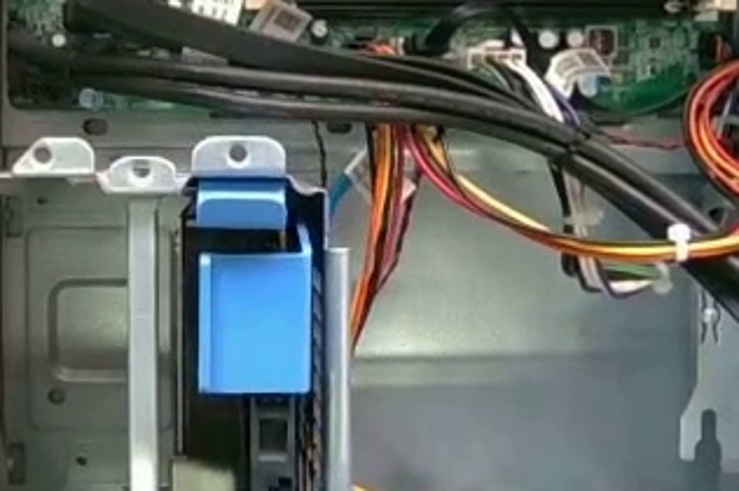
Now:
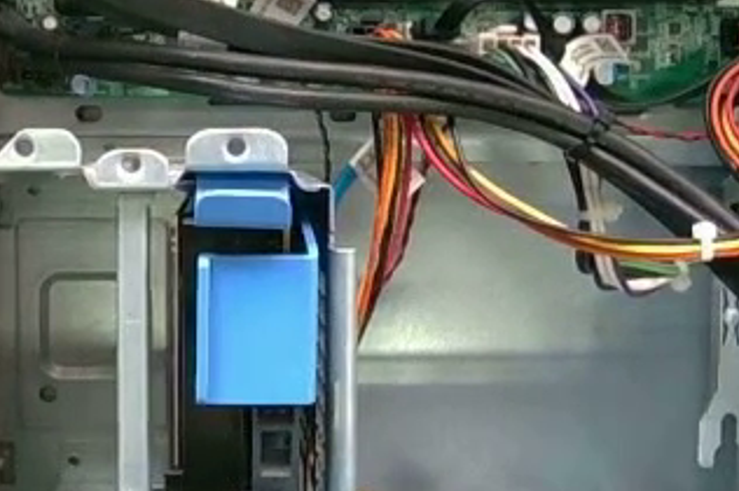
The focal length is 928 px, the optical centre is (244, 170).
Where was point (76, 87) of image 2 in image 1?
[83, 101]
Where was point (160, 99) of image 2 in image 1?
[163, 112]
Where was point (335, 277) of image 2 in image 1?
[330, 275]
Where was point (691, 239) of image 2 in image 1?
[666, 240]
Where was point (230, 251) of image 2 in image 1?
[230, 250]
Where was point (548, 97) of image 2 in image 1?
[533, 108]
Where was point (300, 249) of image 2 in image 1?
[295, 247]
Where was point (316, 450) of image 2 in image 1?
[314, 443]
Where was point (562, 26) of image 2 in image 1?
[547, 41]
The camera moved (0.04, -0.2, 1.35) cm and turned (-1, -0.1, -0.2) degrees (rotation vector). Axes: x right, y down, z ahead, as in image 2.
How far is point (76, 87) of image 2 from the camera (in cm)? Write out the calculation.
Match in image 1: (83, 101)
Lens distortion: small
Corrected for the turn = (83, 101) rotated by (1, 0.1, 0.2) degrees = (85, 84)
Disparity in x = 85 - 76 = 9 px, too small to triangulate
Depth ~ 29.6 cm
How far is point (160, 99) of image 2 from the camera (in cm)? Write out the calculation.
Match in image 1: (163, 112)
Lens distortion: small
Corrected for the turn = (163, 112) rotated by (1, 0.1, 0.2) degrees = (165, 95)
Disparity in x = 165 - 160 = 5 px, too small to triangulate
Depth ~ 30.7 cm
